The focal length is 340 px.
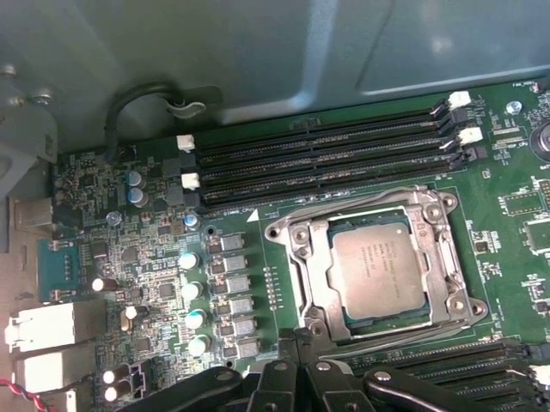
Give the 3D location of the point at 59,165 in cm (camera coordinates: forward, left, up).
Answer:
(18.6, 11.9, 2.5)

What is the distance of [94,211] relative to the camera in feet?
0.592

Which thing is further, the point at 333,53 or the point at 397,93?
the point at 397,93

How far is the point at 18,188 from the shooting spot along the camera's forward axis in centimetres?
15.5

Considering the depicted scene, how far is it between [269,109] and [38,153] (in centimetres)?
11.2

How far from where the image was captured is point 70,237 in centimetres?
17.6

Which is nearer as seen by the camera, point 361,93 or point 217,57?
point 217,57

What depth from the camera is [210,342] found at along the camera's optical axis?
0.167 meters

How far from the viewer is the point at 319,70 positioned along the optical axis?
15.9cm

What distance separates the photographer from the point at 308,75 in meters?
0.164

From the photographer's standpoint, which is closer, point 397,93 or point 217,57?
point 217,57

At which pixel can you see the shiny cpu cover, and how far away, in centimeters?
[448,257], 16.9 centimeters

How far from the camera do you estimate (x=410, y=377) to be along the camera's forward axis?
0.101 metres

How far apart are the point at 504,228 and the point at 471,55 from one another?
0.297 ft

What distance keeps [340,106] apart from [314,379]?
144mm

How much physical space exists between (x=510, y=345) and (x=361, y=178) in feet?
0.346

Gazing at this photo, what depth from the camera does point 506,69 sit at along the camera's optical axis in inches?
7.29

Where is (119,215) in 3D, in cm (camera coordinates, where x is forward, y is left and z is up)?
(17.9, 8.2, -0.3)
